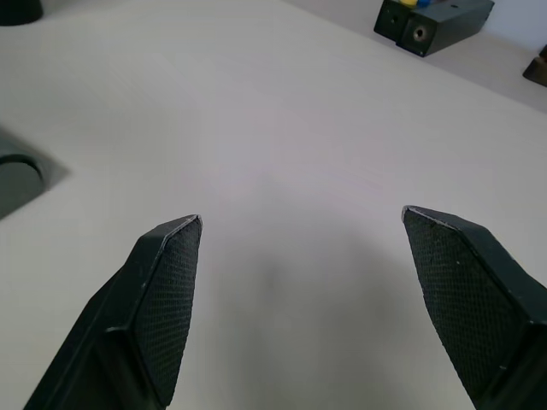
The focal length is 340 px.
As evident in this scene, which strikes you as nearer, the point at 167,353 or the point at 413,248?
the point at 167,353

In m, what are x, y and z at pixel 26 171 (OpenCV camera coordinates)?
(-0.128, -0.017, 0.176)

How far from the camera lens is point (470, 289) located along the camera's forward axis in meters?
0.069

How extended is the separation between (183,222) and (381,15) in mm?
413

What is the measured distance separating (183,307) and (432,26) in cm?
40.8

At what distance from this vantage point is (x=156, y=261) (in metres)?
0.068

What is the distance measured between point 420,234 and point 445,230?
1.4cm

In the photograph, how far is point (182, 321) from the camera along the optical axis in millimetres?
80

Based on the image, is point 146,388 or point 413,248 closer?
point 146,388

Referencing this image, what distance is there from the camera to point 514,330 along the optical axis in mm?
58

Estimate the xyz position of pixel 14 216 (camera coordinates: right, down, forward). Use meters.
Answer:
(-0.140, 0.007, 0.183)

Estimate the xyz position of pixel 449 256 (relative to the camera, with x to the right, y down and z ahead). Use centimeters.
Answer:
(4.1, 1.2, 7.7)

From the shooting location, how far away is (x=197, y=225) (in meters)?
0.100

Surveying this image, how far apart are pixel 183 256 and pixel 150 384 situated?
30 millimetres

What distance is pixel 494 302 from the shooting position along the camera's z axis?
0.204 ft

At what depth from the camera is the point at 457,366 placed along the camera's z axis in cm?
7.4

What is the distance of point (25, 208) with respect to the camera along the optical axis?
187 millimetres

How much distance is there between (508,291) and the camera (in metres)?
0.060

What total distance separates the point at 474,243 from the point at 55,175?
22.1 cm

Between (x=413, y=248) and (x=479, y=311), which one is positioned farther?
(x=413, y=248)
